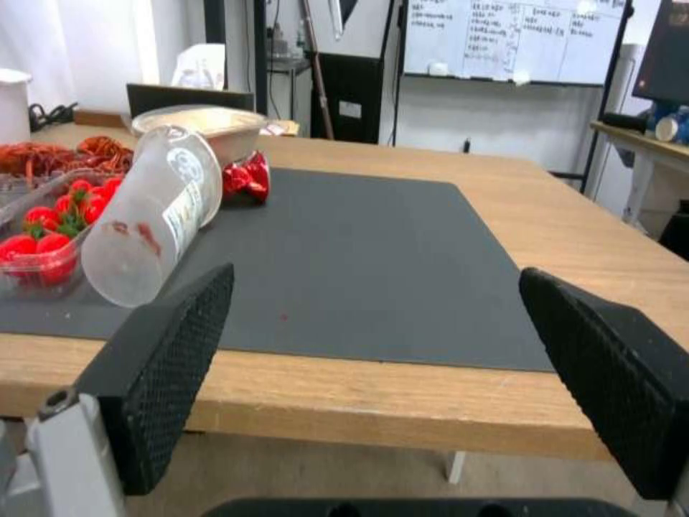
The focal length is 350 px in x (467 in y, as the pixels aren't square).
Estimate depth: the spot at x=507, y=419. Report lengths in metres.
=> Around 0.215 m.
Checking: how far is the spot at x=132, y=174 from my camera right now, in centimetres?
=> Around 28.7 cm.
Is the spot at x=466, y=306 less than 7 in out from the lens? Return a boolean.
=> False
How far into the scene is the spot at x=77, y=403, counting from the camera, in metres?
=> Around 0.063 m.
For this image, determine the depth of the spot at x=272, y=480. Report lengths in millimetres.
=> Around 1002 mm.
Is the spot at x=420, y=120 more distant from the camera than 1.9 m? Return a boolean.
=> True
